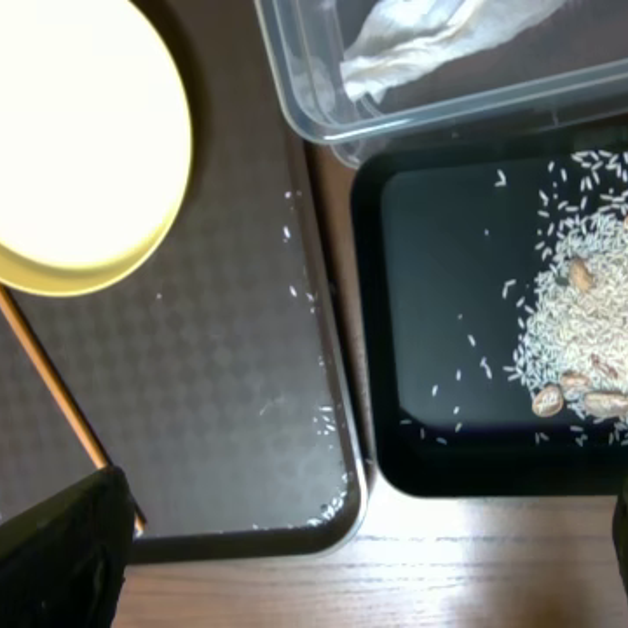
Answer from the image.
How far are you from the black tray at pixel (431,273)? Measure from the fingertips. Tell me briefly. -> 240mm from the fingertips.
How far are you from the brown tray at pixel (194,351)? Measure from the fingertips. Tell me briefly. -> 284mm from the fingertips.
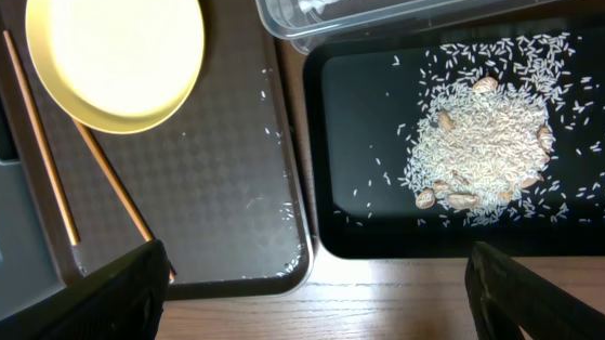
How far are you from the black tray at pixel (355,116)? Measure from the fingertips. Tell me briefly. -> 240mm from the fingertips.
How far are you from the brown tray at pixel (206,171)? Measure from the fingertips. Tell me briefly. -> 285mm from the fingertips.
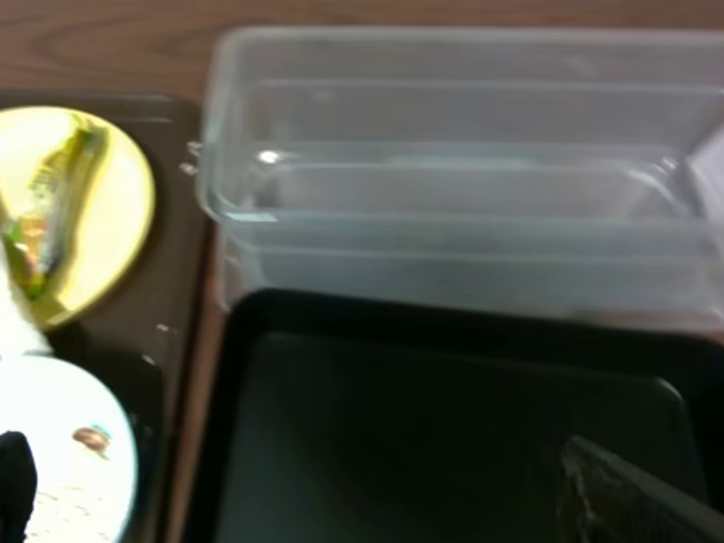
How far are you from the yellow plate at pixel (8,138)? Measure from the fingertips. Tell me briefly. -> 375mm from the fingertips.
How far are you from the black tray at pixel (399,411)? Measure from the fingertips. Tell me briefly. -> 209mm from the fingertips.
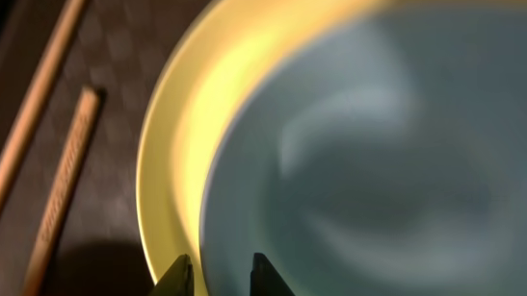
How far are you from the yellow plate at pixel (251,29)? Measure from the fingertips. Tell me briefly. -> 92mm from the fingertips.
